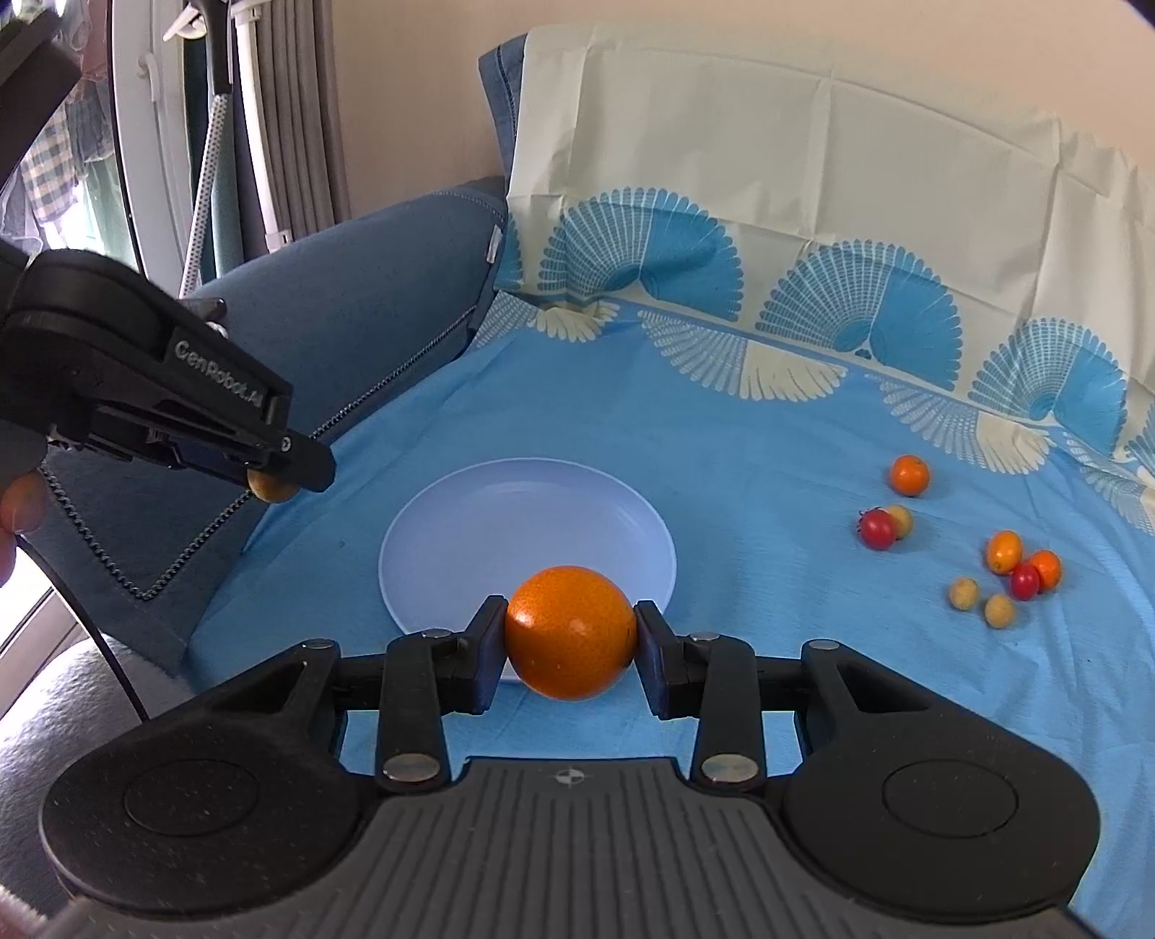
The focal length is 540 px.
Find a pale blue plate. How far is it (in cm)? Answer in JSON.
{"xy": [487, 526], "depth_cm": 38.9}
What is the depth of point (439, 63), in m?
0.699
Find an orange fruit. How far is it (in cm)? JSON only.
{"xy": [571, 627], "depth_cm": 11.6}
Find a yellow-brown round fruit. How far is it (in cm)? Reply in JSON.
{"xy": [1000, 611], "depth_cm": 30.6}
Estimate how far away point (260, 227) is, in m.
0.709
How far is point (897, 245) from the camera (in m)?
0.505
